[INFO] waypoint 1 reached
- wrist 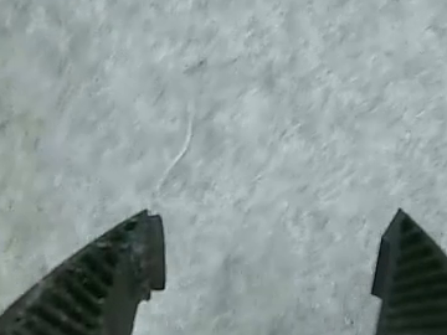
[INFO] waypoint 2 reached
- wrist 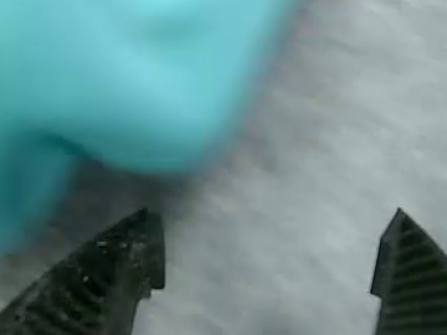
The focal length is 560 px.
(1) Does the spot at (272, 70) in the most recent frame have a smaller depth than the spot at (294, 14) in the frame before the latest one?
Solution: Yes
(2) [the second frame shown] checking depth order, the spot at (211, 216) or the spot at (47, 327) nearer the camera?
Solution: spot at (47, 327)
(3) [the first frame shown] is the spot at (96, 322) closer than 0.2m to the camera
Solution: Yes
